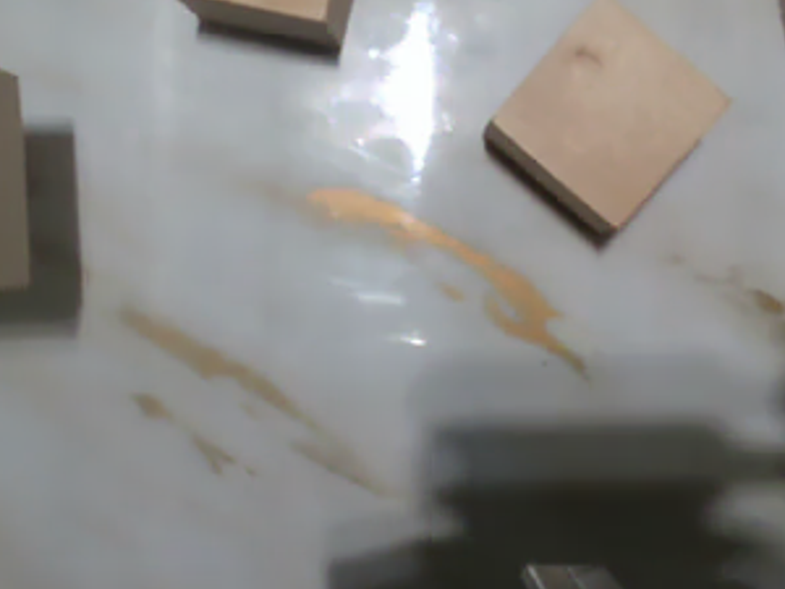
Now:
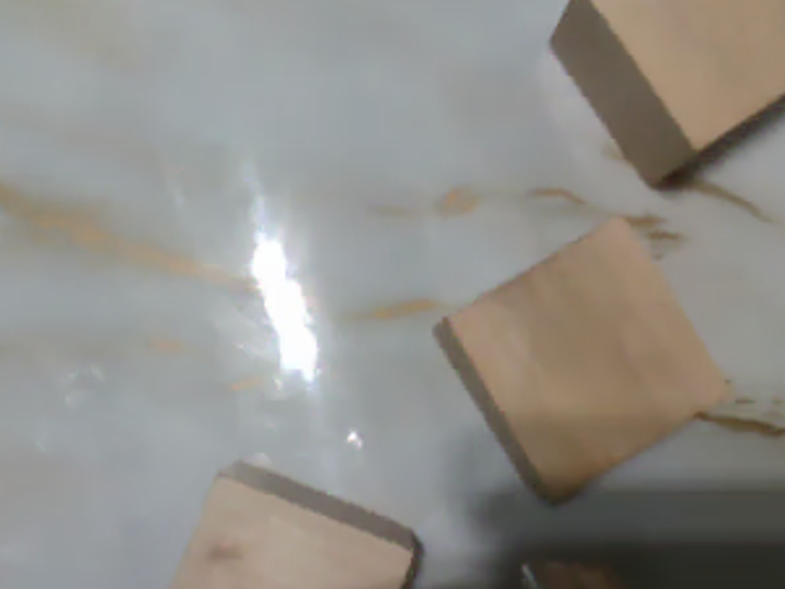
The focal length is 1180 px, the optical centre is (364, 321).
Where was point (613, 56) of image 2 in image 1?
out of view
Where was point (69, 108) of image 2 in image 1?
out of view
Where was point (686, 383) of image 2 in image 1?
out of view
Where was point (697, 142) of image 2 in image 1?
out of view
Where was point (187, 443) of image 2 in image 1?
out of view
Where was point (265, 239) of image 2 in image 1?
out of view
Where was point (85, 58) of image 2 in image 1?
out of view
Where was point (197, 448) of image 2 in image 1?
out of view
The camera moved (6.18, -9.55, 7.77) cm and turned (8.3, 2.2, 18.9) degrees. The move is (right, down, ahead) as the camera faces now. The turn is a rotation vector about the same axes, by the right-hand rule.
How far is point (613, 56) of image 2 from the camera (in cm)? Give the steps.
Match in image 1: out of view, so can't triangulate
Depth ≈ 29.2 cm
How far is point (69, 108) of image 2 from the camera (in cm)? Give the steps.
Match in image 1: out of view, so can't triangulate
Depth ≈ 32.9 cm
